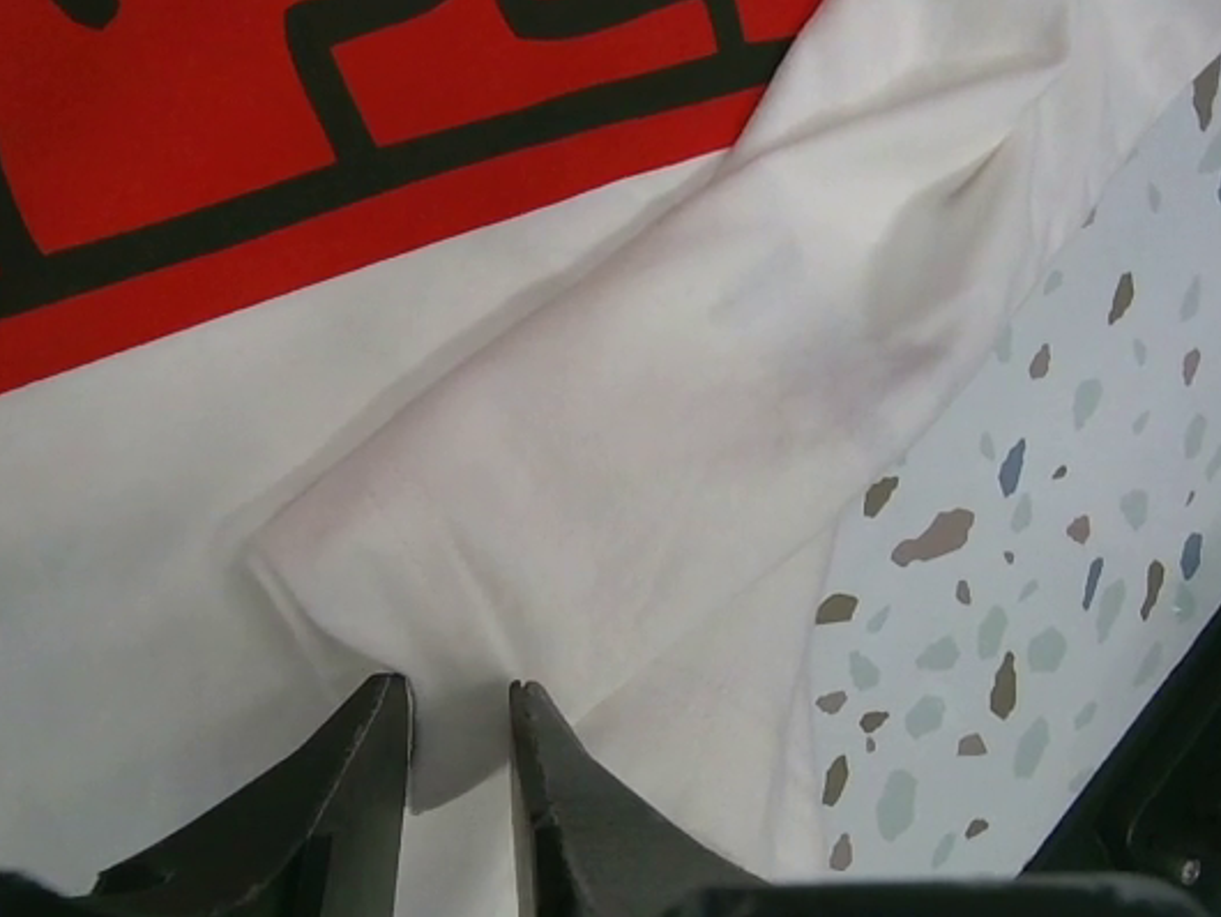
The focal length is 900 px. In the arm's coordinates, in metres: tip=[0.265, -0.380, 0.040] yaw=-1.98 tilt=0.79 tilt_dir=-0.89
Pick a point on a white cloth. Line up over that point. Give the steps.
White cloth: at (47, 620)
Going straight down, the gripper lands at: (437, 680)
Gap right in the picture ≈ -0.061 m
Gap up in the picture ≈ 0.013 m
Picture right, in the arm's axes = (cos(yaw), sin(yaw)) = (cos(-1.98), sin(-1.98)) = (-0.398, -0.917)
Picture up, in the arm's axes = (-sin(yaw), cos(yaw)) = (0.917, -0.398)
Move = gap right × picture right + gap up × picture up = -0.061 × (-0.398, -0.917) + 0.013 × (0.917, -0.398) = (0.036, 0.051) m
Target = tip + move = (0.265, -0.380) + (0.036, 0.051) = (0.301, -0.329) m
Length of the move = √(0.036² + 0.051²) = 0.062 m
Lined up to begin with (within 0.02 m)? 0.062 ≥ 0.02, so no
